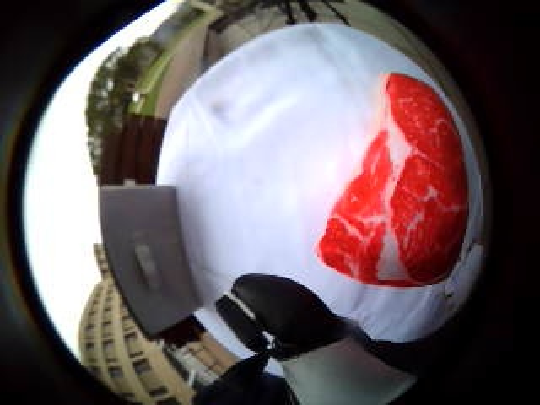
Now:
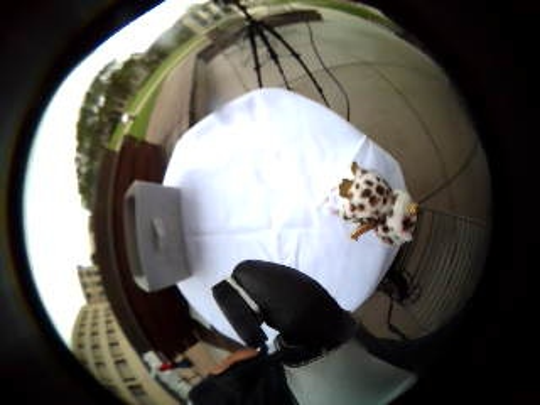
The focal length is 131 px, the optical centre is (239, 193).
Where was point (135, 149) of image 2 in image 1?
[140, 129]
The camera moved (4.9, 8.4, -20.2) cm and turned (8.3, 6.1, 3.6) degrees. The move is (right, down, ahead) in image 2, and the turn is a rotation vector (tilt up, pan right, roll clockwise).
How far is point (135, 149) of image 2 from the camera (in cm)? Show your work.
In image 1: (140, 129)
Lens distortion: too large to triangulate
Depth ≈ 111.5 cm
